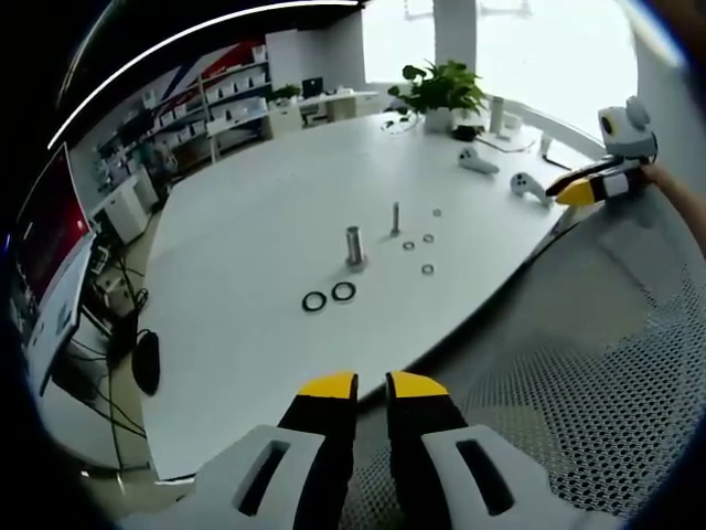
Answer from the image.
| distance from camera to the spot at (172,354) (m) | 0.26 |
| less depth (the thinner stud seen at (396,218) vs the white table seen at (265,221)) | thinner stud |
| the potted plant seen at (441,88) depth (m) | 0.70 |
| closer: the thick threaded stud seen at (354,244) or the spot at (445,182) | thick threaded stud seen at (354,244) |
